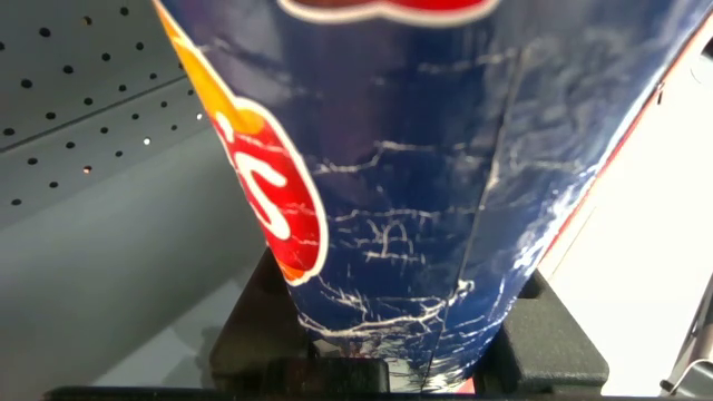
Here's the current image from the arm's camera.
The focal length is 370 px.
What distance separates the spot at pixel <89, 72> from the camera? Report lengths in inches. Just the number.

9.9

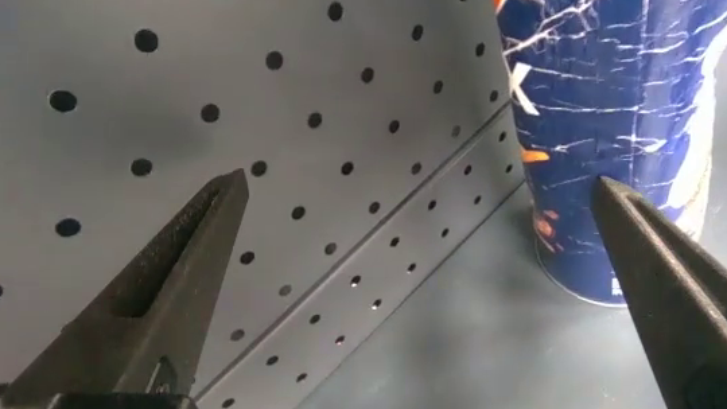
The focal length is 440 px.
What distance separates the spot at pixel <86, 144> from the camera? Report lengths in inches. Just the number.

4.5

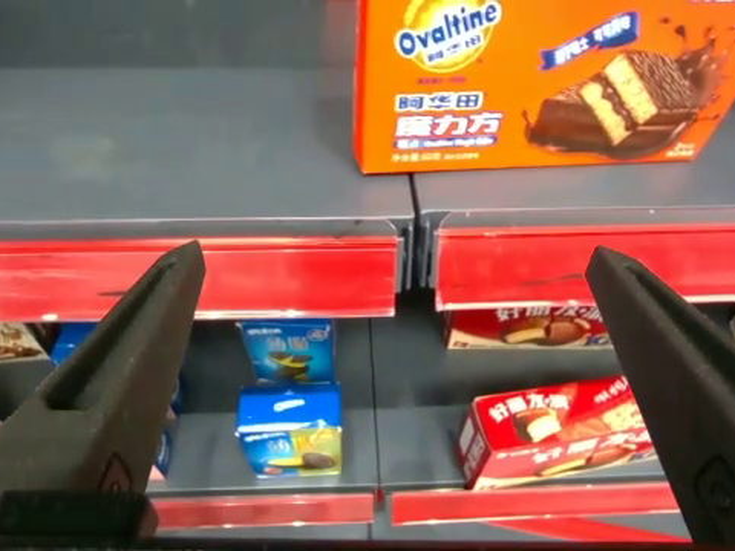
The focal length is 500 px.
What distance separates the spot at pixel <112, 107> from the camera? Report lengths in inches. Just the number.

11.1

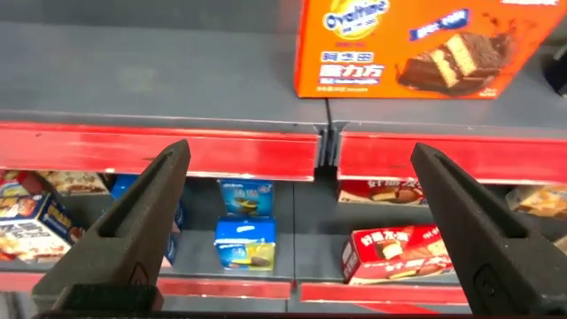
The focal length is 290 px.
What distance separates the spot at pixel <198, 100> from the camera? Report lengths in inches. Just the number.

9.5

